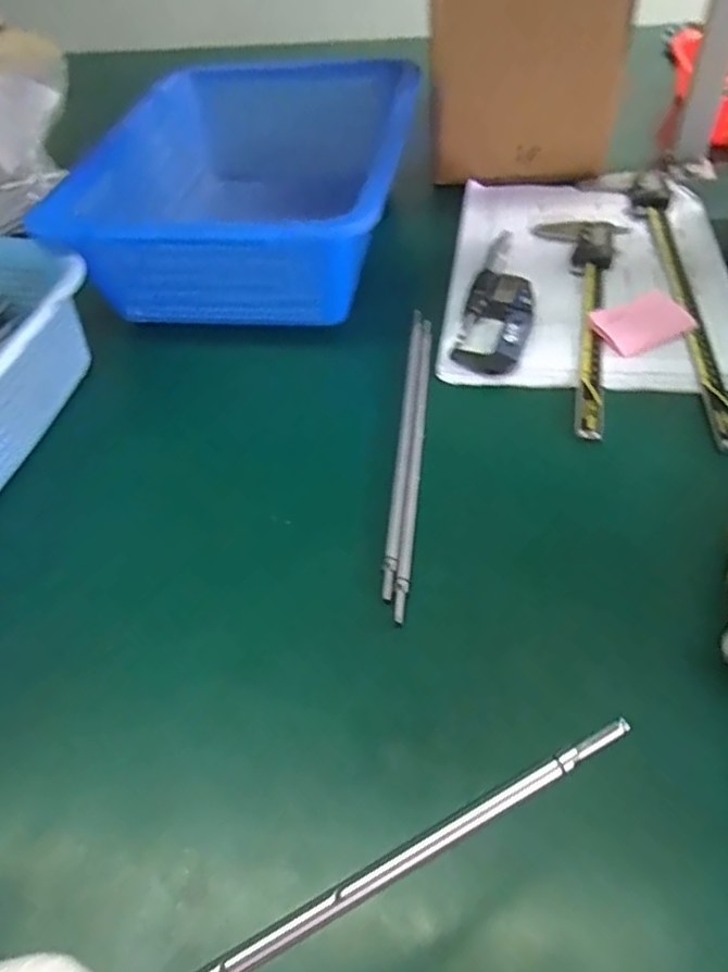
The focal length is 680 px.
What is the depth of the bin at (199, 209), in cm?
64.6
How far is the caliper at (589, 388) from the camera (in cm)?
54.2
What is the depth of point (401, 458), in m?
0.470
